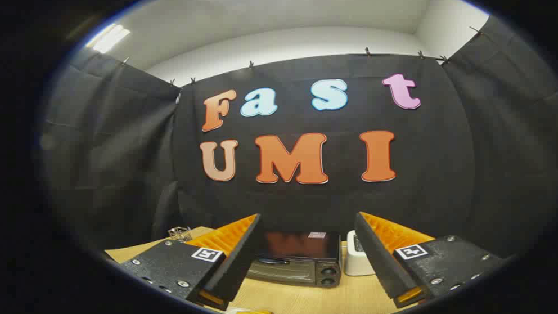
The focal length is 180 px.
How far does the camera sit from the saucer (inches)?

saucer not visible

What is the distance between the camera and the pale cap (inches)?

not in this picture

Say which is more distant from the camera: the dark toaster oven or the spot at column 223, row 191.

spot at column 223, row 191

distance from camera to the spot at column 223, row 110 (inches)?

44.1

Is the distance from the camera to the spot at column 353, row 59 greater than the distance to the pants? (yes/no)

pants not visible

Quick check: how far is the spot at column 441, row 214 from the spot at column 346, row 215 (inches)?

21.7

